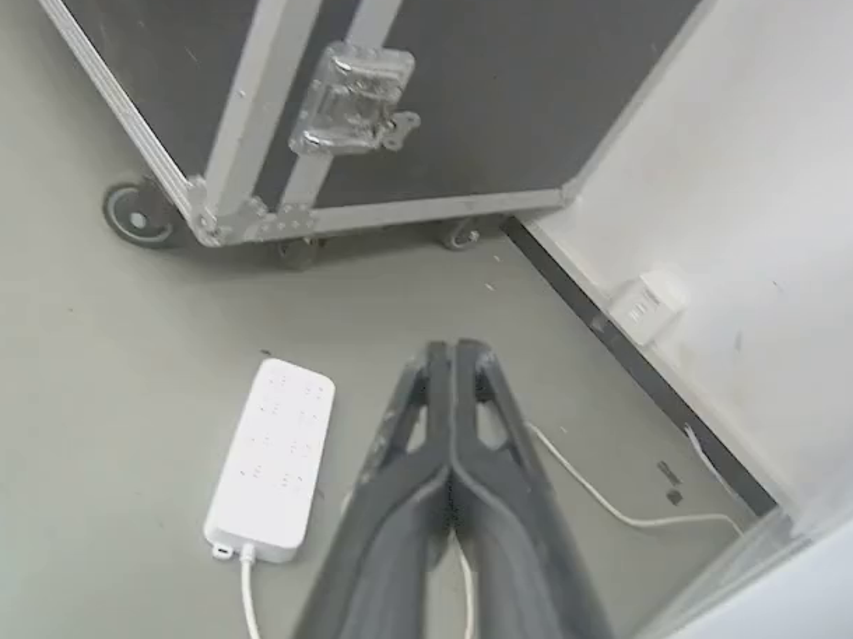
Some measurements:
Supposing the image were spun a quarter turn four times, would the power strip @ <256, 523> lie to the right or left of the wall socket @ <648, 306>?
left
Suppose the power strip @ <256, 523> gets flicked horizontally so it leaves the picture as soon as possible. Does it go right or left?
left
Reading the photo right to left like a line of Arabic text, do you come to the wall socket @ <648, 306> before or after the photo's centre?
before
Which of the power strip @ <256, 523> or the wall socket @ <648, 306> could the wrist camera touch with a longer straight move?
the wall socket
